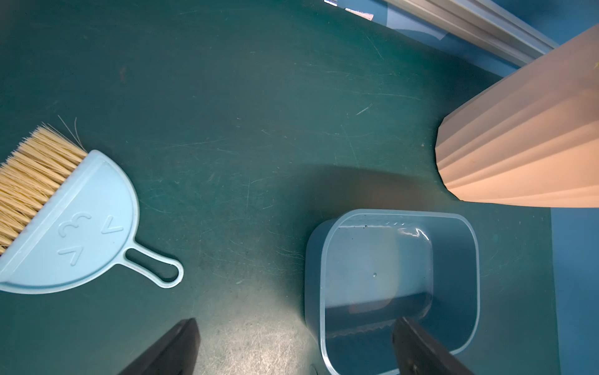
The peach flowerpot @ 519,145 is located 0.318 metres from the end effector's fingertips.
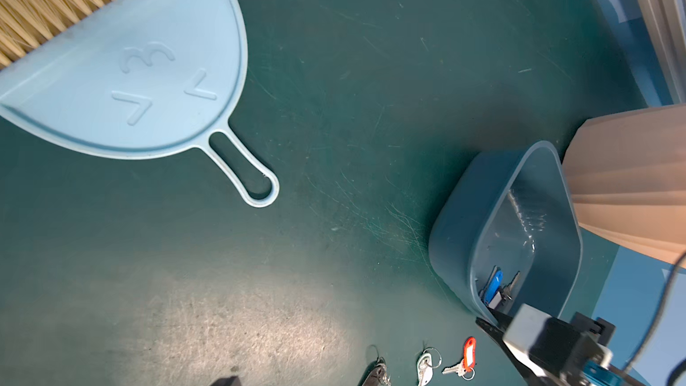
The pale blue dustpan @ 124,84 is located 0.181 metres from the end effector's fingertips.
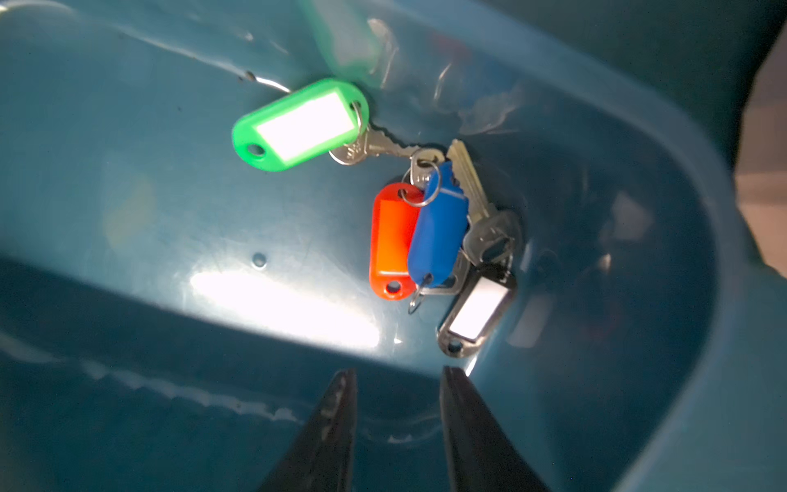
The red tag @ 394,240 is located 0.054 metres from the end effector's fingertips.
